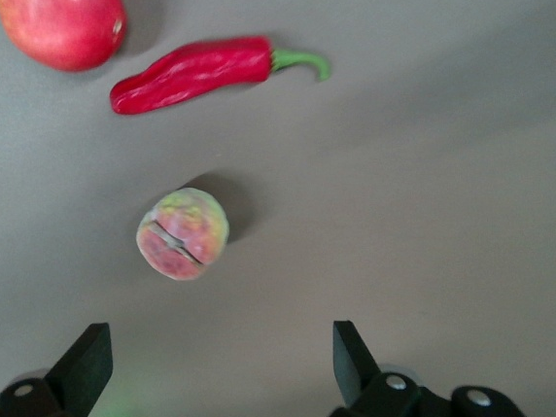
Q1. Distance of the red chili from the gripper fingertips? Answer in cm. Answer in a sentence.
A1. From the end effector fingertips to the red chili it is 17.8 cm.

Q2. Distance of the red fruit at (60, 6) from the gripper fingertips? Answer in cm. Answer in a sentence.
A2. From the end effector fingertips to the red fruit at (60, 6) it is 20.8 cm.

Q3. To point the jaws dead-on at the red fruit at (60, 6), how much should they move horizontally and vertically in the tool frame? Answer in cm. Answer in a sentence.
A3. It's 10.0 cm left and 16.3 cm up in the gripper's frame.

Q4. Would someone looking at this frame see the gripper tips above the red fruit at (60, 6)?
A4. No.

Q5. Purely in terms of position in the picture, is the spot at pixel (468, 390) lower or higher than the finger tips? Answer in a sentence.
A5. In the picture, the spot at pixel (468, 390) appears lower than the finger tips.

